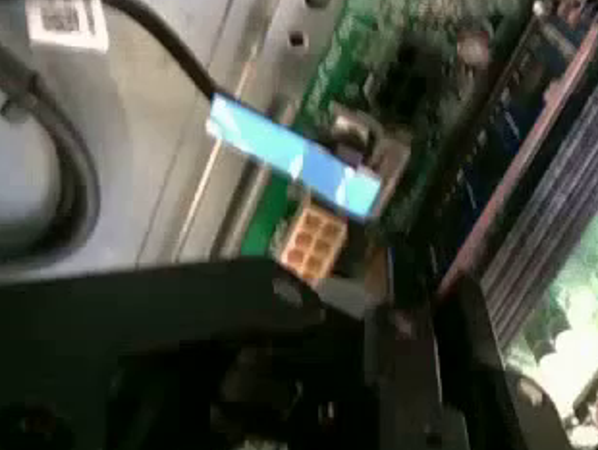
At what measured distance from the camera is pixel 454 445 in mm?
88

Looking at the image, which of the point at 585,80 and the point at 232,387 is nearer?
the point at 232,387

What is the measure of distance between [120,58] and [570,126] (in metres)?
0.10

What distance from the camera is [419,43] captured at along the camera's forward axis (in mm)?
149

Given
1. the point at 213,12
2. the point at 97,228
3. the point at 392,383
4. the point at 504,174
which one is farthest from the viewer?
the point at 97,228

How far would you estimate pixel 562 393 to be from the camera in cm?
18.9

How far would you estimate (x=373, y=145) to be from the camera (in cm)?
15.7

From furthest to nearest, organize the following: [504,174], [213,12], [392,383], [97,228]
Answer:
1. [97,228]
2. [213,12]
3. [504,174]
4. [392,383]

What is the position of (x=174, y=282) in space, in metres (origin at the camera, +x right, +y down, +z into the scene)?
(-0.016, 0.008, 0.100)

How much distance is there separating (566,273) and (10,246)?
13.4 centimetres

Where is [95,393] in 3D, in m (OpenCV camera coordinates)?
(-0.020, 0.017, 0.077)

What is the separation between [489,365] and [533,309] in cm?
7.1

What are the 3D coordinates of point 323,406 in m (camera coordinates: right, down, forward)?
(0.003, 0.026, 0.107)

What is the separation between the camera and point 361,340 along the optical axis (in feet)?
0.36

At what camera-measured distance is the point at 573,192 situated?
162 mm

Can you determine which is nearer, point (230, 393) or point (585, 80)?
point (230, 393)

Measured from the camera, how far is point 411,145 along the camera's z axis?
0.16m

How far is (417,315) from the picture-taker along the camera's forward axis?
4.66 inches

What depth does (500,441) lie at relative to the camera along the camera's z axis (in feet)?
0.33

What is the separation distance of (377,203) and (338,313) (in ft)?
0.14

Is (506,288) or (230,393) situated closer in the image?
(230,393)

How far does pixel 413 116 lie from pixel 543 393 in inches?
2.51
